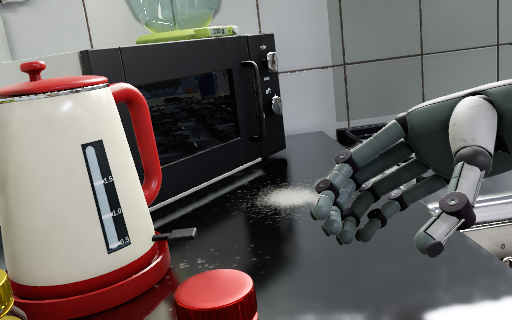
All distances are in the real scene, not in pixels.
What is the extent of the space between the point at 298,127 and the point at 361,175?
0.815m

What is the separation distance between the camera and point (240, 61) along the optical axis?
0.864 metres

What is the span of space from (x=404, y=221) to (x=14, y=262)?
1.434 ft

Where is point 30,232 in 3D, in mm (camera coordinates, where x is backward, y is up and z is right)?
(-447, -69, -213)

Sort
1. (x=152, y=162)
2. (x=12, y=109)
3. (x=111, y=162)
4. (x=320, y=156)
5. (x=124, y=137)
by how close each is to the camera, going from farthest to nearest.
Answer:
(x=320, y=156), (x=152, y=162), (x=124, y=137), (x=111, y=162), (x=12, y=109)

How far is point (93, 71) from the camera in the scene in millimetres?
614

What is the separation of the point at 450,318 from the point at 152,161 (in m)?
0.388

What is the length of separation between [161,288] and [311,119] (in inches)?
30.98

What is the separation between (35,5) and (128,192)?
800 millimetres

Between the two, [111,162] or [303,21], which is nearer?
[111,162]

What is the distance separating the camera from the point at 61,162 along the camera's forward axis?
441mm

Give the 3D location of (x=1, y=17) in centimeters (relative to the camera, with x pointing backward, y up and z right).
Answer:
(-108.0, 32.6, -58.1)

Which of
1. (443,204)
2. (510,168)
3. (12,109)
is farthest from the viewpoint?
(12,109)

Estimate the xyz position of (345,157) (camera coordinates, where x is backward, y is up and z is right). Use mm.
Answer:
(-380, 2, 72)

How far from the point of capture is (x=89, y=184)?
0.453m

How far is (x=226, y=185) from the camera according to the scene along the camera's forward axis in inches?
32.61

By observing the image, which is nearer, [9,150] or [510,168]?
[510,168]

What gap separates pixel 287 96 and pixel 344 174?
0.825 metres

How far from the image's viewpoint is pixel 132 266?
0.484 m

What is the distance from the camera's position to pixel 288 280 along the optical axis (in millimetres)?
474

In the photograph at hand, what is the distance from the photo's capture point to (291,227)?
0.608 meters

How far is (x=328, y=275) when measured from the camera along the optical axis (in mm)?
475

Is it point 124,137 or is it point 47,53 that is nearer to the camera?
point 124,137
